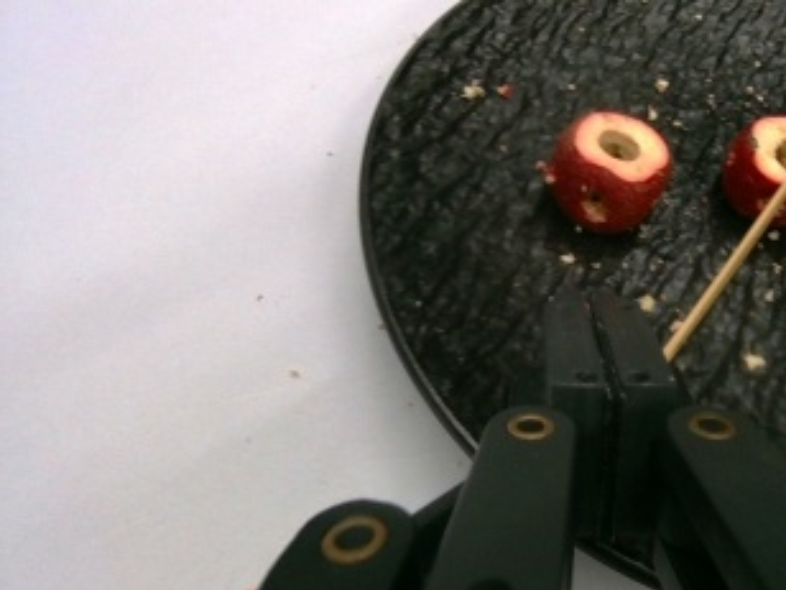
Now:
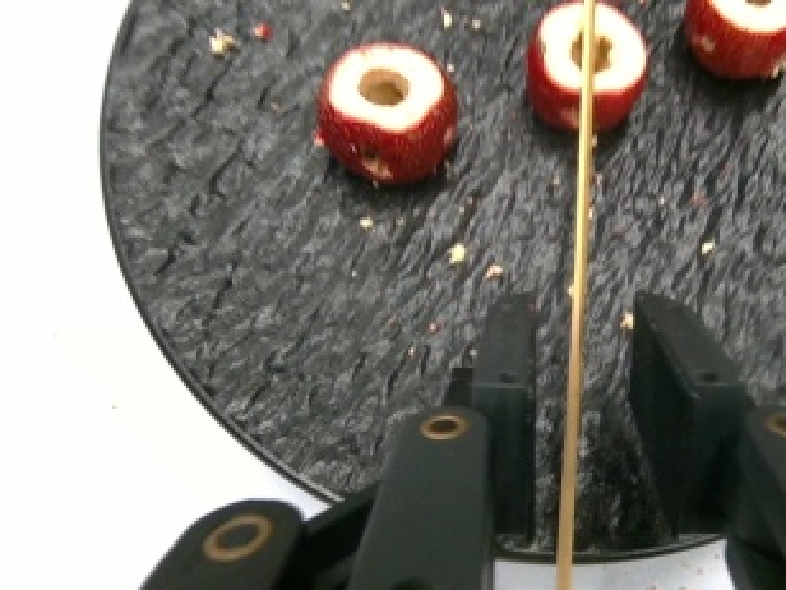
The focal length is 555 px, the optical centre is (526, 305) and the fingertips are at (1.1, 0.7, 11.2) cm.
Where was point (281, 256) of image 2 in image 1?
[491, 269]
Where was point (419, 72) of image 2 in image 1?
[648, 141]
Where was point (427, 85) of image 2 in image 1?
[654, 152]
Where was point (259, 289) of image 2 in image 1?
[470, 291]
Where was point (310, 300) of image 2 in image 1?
[511, 311]
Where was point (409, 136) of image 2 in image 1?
[637, 187]
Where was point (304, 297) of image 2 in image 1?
[507, 308]
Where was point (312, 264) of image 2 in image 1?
[516, 282]
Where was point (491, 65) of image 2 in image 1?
[687, 156]
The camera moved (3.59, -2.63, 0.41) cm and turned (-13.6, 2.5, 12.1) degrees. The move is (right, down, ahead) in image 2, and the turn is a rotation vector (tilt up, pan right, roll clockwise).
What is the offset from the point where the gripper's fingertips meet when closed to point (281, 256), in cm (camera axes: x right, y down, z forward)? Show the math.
Same point in image 1: (491, 269)
Lens distortion: small
With the camera's turn undone = (491, 269) rotated by (13.6, -2.5, -12.1) degrees = (443, 144)
Disparity in x = 443 − 281 = 162 px
Pixels from centre = 443 − 526 = -83 px
Depth = (focal length × move right − pixels from centre × move ahead) ÷ disparity = (555 × 3.59 − (-83) × 0.41) ÷ 162 = (1992.45 − (-34.03)) ÷ 162 = 2026.48 ÷ 162 = 12.5 cm
Right of the camera = (x − centre x) × depth ÷ focal length = (281 − 526) × 12.5 ÷ 555 = -5.5 cm
Down from the camera = (y − centre y) × depth ÷ focal length = (256 − 305) × 12.5 ÷ 555 = -1.1 cm
Offset = (right, down, depth) − fingertips = (-5.5, -1.1, 12.5) − (1.1, 0.7, 11.2) = (-6.6, -1.8, 1.3) cm
Would the fingertips close on that exact spot? no
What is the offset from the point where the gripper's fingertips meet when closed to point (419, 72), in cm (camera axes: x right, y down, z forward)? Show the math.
Same point in image 1: (648, 141)
Lens distortion: small
With the camera's turn undone = (648, 141) rotated by (13.6, -2.5, -12.1) degrees = (579, -36)
Disparity in x = 579 − 419 = 160 px
Pixels from centre = 579 − 526 = 53 px
Depth = (focal length × move right − pixels from centre × move ahead) ÷ disparity = (555 × 3.59 − 53 × 0.41) ÷ 160 = (1992.45 − 21.73) ÷ 160 = 1970.72 ÷ 160 = 12.3 cm
Right of the camera = (x − centre x) × depth ÷ focal length = (419 − 526) × 12.3 ÷ 555 = -2.4 cm
Down from the camera = (y − centre y) × depth ÷ focal length = (72 − 305) × 12.3 ÷ 555 = -5.2 cm
Offset = (right, down, depth) − fingertips = (-2.4, -5.2, 12.3) − (1.1, 0.7, 11.2) = (-3.5, -5.9, 1.1) cm
Would the fingertips close on that exact spot? no
